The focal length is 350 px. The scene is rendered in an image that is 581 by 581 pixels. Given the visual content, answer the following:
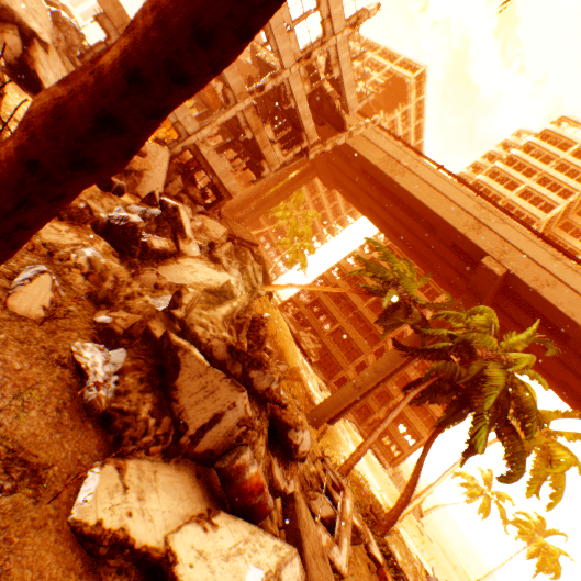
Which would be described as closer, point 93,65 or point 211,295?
point 93,65

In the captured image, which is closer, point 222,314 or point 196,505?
point 196,505

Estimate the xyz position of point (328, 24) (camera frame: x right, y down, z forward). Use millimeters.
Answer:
(1954, -13569, 16974)

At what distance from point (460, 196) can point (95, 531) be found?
29.4 m

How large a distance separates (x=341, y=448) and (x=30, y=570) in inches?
1086

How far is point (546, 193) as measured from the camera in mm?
43002

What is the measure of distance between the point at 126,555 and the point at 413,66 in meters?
69.1

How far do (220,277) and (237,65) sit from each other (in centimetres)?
4878

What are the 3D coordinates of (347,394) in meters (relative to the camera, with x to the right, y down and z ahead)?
(4.35, 7.86, 27.44)

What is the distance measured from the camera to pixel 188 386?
538cm

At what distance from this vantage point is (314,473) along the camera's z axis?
34.8 feet

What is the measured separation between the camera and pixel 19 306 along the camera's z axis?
4771 mm

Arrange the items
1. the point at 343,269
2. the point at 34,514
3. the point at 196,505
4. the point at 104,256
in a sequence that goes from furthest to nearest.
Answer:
the point at 343,269
the point at 104,256
the point at 196,505
the point at 34,514

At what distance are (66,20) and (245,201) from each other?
27.7 metres

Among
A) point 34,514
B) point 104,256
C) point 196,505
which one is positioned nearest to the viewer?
point 34,514

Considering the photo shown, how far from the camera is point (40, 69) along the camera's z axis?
9605 millimetres

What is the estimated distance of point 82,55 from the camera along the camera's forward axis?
12981 millimetres

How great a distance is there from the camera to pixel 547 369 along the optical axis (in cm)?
2919

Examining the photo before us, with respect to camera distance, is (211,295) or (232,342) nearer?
(232,342)

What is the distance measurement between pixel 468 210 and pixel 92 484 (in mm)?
28369

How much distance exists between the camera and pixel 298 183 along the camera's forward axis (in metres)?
42.1

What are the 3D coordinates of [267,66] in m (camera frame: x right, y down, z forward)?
(-1.43, -13.85, 20.73)

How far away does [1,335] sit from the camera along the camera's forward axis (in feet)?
14.1
